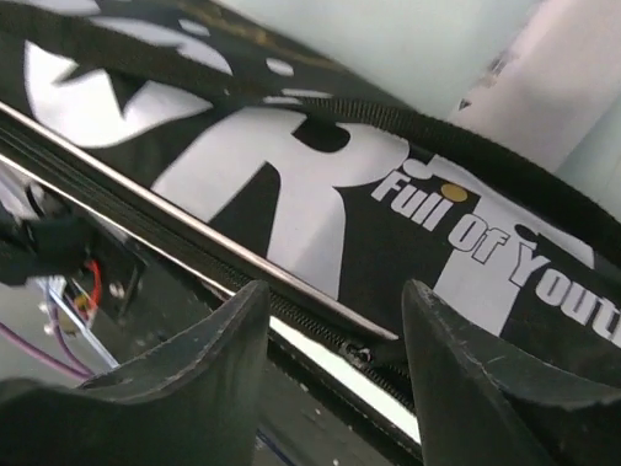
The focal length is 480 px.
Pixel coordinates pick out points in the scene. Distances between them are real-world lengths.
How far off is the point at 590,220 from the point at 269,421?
0.286 metres

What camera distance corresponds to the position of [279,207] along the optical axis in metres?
0.203

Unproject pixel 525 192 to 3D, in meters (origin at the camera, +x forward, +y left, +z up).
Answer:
(0.219, -0.101, 0.019)

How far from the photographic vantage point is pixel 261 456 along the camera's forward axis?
0.390 m

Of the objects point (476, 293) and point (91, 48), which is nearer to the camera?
point (476, 293)

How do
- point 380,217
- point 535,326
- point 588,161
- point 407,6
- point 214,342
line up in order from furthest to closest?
point 407,6 → point 588,161 → point 380,217 → point 535,326 → point 214,342

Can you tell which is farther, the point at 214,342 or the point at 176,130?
the point at 176,130

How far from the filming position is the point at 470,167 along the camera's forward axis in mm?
224

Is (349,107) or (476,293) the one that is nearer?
(476,293)

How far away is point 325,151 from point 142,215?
0.281 ft

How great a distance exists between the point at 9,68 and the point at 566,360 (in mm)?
274

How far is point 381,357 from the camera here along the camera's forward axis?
173mm

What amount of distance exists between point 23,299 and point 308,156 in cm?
54.5

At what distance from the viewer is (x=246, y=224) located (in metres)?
0.203

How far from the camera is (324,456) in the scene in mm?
358

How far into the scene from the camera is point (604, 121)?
0.262m

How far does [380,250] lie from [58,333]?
501 mm

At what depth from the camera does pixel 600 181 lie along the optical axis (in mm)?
262

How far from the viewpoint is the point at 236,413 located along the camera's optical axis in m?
0.101

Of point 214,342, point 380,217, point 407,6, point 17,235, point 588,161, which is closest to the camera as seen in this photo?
point 214,342

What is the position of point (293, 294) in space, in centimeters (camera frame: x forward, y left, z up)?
(18.8, 0.6, -2.4)

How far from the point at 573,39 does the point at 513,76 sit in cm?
3.1

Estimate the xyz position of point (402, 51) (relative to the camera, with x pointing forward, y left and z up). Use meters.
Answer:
(0.336, -0.065, 0.129)
